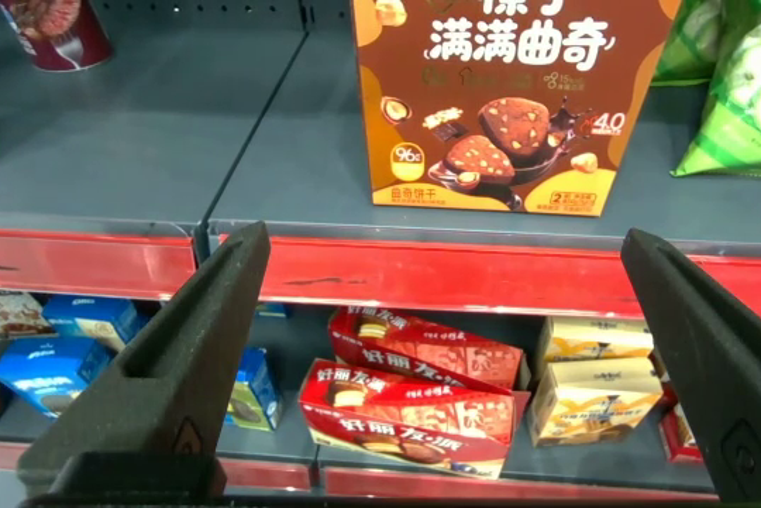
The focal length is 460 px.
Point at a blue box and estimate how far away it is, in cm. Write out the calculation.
Pixel: (47, 369)
Edge pixels: (25, 399), (71, 337)
Span in the image = sqrt((71 - 25)^2 + (399 - 337)^2) = 77 px
Real span: about 10.3 cm
Depth = focal length * real span / span in the image = 460 * 10.3 / 77 = 61.5 cm
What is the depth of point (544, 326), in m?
0.596
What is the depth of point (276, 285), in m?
0.286
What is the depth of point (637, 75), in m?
0.219
